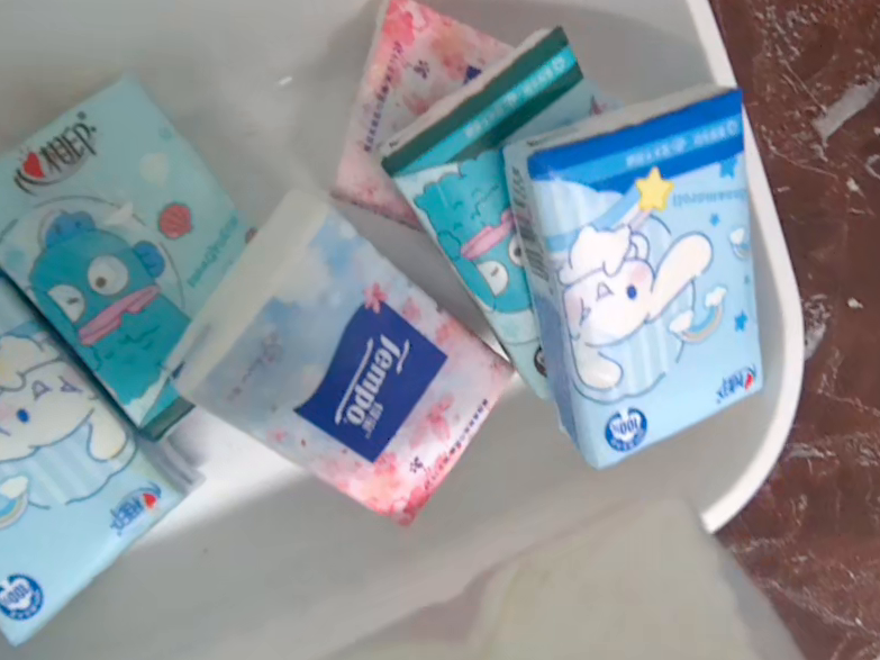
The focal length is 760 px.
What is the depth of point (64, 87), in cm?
18.9
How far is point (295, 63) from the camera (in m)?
0.22
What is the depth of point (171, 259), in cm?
19.0
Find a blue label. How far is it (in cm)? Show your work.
Pixel: (386, 361)
Edges: (333, 437), (409, 323)
Apparent span = sqrt((409 - 333)^2 + (437 - 323)^2) = 137 px
Actual span: about 3.2 cm
Depth = focal length * actual span / apparent span = 760 * 3.2 / 137 = 17.8 cm
